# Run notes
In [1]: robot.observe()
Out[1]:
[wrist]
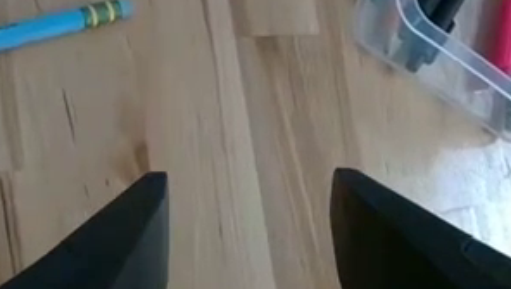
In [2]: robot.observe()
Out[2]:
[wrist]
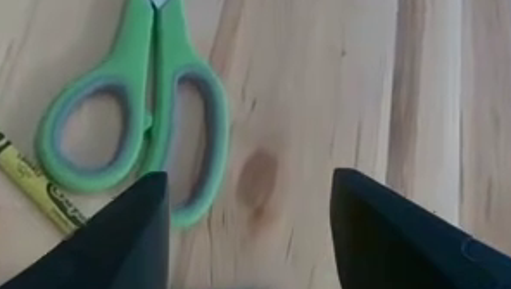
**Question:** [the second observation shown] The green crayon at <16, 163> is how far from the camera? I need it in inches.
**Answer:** 7.7 in

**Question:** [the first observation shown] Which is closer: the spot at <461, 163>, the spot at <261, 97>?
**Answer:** The spot at <261, 97>

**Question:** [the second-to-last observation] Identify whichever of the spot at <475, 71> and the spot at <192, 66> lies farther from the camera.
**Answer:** The spot at <475, 71>

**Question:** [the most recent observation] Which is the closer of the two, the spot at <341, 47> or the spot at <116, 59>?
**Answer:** The spot at <116, 59>

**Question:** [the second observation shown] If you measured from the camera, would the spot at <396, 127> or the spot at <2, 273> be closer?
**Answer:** The spot at <2, 273>

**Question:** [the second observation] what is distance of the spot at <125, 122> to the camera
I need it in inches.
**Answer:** 8.6 in

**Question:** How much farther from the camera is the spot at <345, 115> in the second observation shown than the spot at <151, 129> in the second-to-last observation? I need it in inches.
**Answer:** 2.8 in

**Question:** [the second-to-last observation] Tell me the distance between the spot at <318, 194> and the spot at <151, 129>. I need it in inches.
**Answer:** 3.1 in

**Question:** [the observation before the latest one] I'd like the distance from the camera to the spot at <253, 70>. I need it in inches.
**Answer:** 9.1 in

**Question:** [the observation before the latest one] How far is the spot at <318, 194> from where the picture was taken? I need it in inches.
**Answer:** 9.5 in

